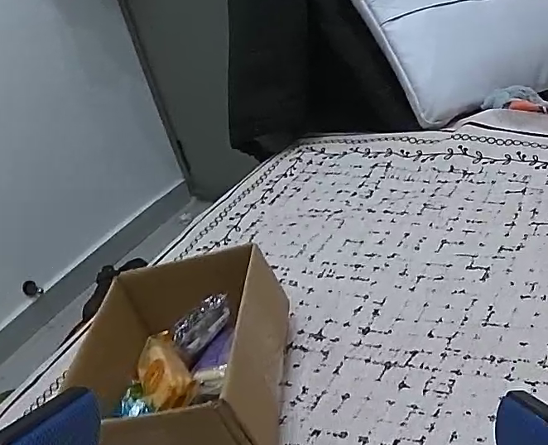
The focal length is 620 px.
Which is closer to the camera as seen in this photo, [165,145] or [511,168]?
[511,168]

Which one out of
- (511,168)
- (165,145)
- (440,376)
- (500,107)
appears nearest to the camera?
(440,376)

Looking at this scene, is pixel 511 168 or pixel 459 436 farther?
pixel 511 168

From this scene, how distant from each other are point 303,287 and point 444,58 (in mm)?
400

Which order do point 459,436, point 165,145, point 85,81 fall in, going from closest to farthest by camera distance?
point 459,436, point 85,81, point 165,145

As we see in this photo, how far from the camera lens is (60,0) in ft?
5.187

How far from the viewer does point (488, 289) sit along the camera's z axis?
0.532m

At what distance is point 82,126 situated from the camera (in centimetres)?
168.6

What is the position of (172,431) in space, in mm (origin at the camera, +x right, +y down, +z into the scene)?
(-70, 142, 403)

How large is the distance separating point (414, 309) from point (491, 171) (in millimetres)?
244

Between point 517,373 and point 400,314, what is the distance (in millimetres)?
139

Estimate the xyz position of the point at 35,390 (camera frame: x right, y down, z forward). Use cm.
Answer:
(-25.6, 17.7, 60.8)

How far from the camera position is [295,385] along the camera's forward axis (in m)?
0.517

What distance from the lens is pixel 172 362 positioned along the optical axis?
1.546 ft

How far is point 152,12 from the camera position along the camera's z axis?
1.696 meters

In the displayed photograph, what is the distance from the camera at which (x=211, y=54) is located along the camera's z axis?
1.654 metres

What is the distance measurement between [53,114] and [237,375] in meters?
1.385

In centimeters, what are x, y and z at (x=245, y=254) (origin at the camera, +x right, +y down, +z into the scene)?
(-2.6, 2.8, 55.6)

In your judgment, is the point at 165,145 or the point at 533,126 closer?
the point at 533,126

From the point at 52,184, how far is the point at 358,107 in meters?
1.056

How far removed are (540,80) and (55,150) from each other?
49.97 inches

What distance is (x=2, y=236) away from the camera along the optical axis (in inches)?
59.91

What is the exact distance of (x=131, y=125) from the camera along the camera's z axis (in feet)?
5.979
